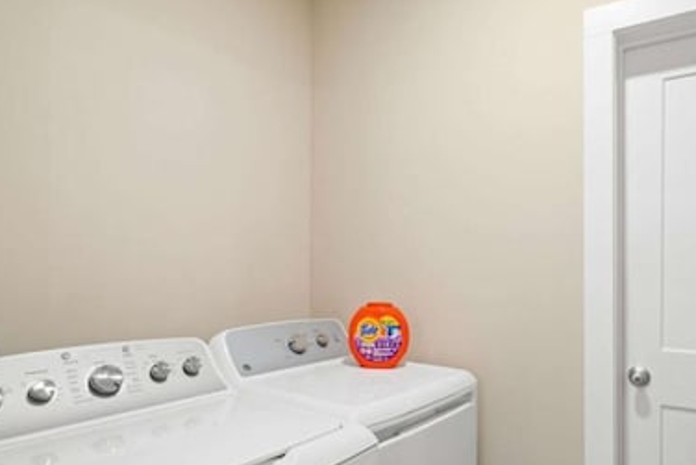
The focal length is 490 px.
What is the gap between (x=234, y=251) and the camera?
190 centimetres

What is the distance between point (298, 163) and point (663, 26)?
4.64 ft

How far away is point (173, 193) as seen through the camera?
173cm

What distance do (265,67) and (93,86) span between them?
69 cm

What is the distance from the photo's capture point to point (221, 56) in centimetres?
190

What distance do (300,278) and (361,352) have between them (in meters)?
0.57

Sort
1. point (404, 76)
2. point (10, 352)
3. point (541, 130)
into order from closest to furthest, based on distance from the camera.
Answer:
point (10, 352)
point (541, 130)
point (404, 76)

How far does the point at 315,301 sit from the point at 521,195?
101 centimetres

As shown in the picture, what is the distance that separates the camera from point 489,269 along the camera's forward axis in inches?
66.2

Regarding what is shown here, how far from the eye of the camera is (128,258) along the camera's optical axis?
161cm

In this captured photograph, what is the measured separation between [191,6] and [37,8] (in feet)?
1.60

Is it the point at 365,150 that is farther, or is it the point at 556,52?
the point at 365,150

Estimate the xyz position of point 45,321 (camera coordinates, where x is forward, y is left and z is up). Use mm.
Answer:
(1431, 811, -249)

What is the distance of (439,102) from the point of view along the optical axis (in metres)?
1.86

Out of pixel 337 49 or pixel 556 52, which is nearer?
pixel 556 52

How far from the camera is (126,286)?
160cm

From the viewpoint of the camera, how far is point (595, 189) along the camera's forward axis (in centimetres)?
147

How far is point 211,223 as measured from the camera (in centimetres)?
184

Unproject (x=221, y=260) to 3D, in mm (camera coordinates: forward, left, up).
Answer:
(1861, 449, -109)

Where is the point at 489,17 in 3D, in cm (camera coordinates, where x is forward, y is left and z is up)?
(175, -51, 75)

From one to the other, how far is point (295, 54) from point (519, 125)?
105cm

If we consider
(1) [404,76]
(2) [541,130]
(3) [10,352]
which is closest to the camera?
(3) [10,352]

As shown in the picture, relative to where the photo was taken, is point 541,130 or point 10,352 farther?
point 541,130
